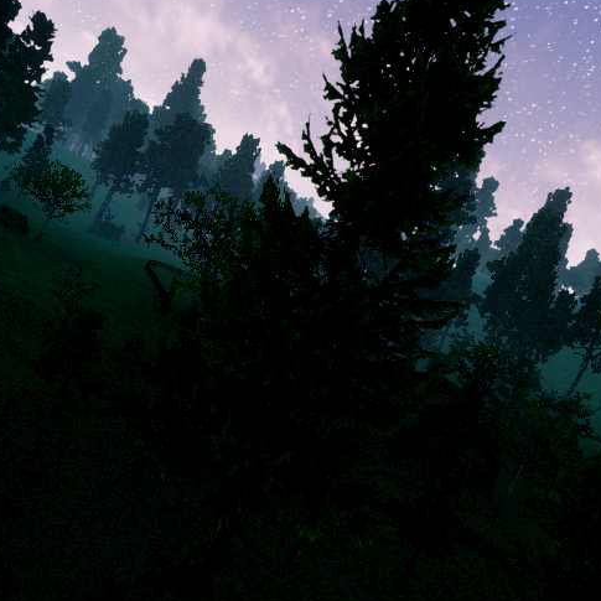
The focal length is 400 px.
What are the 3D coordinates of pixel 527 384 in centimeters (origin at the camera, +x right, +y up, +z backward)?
(3863, -1421, -6538)

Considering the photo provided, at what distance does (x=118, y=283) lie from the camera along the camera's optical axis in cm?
5342

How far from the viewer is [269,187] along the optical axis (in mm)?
10538

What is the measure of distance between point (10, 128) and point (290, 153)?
8514cm

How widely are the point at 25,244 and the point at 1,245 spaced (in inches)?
180

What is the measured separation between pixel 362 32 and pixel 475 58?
3.44 metres

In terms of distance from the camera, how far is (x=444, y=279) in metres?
9.72

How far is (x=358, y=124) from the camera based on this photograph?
12.0 meters

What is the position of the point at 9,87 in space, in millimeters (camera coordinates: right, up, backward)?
(-51753, 38188, -73537)

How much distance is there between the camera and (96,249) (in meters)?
72.9

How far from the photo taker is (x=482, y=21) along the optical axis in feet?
33.5

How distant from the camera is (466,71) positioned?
9.28 metres

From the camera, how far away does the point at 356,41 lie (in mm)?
10688

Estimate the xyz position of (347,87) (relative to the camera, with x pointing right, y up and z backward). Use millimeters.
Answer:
(1462, 6469, -11930)

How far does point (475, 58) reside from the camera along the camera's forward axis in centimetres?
1120
